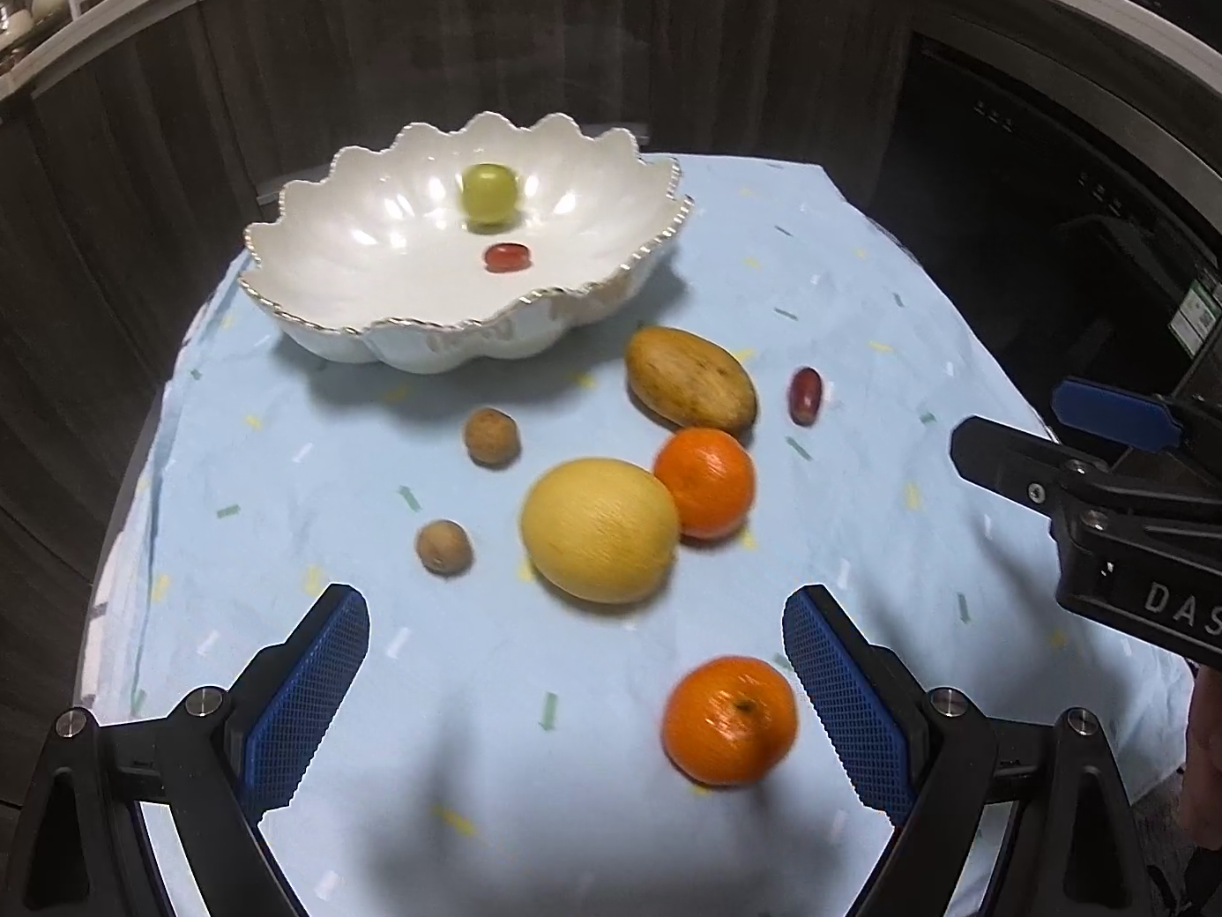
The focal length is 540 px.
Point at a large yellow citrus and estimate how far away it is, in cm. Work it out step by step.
Pixel: (599, 526)
Opposite edges: (524, 504), (673, 553)
Span in pixels = √((673 - 524)² + (553 - 504)²) = 157 px
True span ≈ 5.7 cm
Depth = focal length · true span / span in pixels = 540 · 5.7 / 157 = 19.6 cm
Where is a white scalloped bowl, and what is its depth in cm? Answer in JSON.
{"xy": [368, 268], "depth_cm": 35.6}
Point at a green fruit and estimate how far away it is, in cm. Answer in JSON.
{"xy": [491, 188], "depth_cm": 36.0}
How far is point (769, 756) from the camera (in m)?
0.145
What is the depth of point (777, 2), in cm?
52.0
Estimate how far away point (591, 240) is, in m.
0.362
